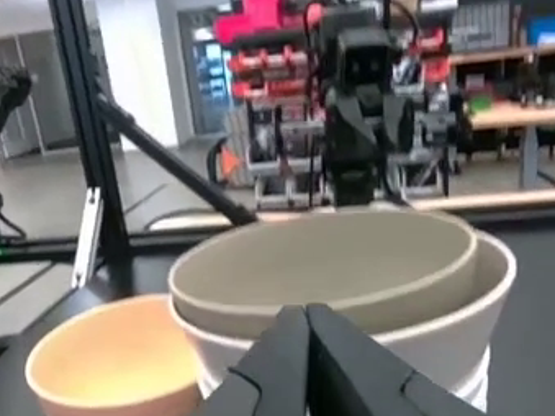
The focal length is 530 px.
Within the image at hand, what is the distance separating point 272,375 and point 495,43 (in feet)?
8.72

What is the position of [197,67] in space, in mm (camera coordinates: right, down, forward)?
(-614, -1057, 4001)

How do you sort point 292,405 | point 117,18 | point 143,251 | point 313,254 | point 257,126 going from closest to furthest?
point 292,405 < point 313,254 < point 143,251 < point 257,126 < point 117,18

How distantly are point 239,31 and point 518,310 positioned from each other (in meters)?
1.79

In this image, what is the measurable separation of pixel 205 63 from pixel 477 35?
215.5 cm

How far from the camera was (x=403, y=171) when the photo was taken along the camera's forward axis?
1879mm

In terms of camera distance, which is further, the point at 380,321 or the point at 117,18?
the point at 117,18

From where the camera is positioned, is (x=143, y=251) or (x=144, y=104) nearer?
(x=143, y=251)

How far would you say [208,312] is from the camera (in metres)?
0.21

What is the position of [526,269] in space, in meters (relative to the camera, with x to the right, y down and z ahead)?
(0.275, 0.069, 0.591)

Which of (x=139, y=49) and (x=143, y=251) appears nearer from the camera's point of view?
(x=143, y=251)

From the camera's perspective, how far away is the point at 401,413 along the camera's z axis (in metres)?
0.06

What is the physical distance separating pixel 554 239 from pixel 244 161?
4.989 feet

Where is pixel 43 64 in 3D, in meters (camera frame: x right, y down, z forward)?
(-1.763, -1.076, 3.890)

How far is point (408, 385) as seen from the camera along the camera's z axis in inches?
2.67

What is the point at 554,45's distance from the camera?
261.4cm

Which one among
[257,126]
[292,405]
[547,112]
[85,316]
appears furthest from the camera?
[257,126]

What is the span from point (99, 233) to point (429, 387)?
713 mm

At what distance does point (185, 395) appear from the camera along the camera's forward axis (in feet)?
1.01

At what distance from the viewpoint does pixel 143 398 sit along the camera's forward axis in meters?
0.29

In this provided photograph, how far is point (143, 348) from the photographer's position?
1.365ft

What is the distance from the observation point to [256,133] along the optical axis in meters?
2.06

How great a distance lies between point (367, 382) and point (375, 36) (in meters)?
0.51
